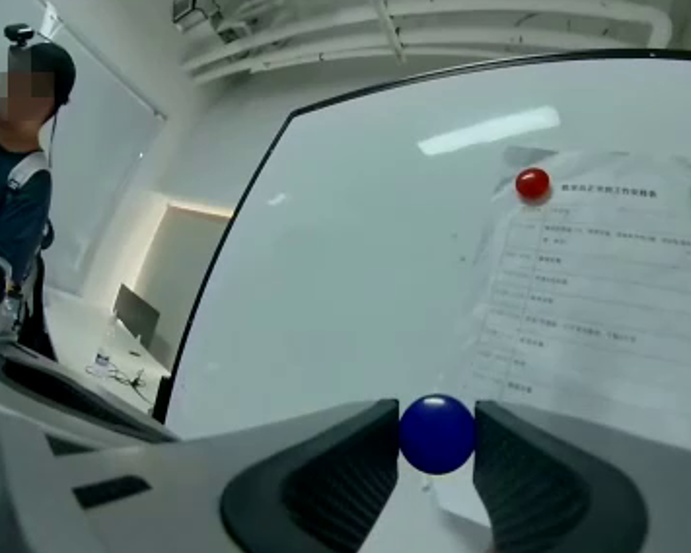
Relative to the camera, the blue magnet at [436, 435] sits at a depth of 0.101 metres.
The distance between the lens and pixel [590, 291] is 0.153 metres.
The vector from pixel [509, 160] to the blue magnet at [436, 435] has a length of 0.241 metres.
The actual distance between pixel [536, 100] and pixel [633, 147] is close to 0.118 metres.
